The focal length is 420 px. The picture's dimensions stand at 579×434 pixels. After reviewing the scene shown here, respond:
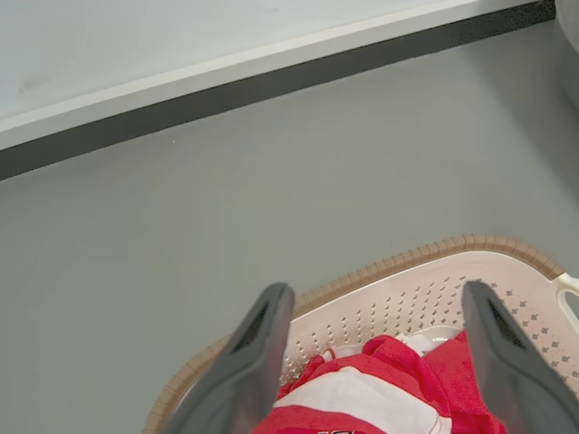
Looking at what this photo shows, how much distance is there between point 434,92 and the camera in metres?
0.563

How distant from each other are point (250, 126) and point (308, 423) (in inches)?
14.91

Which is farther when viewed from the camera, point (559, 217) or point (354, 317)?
point (559, 217)

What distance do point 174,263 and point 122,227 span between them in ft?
0.250

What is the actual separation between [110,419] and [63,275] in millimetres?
161

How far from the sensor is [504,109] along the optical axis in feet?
1.770

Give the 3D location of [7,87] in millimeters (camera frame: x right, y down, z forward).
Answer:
(-268, -123, 458)

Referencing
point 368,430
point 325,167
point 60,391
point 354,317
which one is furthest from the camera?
point 325,167

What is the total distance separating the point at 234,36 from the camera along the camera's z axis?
1.602 ft

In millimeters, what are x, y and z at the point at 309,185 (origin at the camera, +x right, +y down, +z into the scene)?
(24, -37, 501)

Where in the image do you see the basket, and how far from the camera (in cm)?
[418, 254], 28.1 cm

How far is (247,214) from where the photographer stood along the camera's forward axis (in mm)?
488

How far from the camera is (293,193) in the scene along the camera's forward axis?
49.8 centimetres

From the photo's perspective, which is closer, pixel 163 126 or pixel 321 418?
pixel 321 418

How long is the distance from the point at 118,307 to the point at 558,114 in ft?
1.937

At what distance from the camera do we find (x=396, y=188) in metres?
0.491

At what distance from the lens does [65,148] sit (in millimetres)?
530

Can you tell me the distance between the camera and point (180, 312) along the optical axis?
436mm
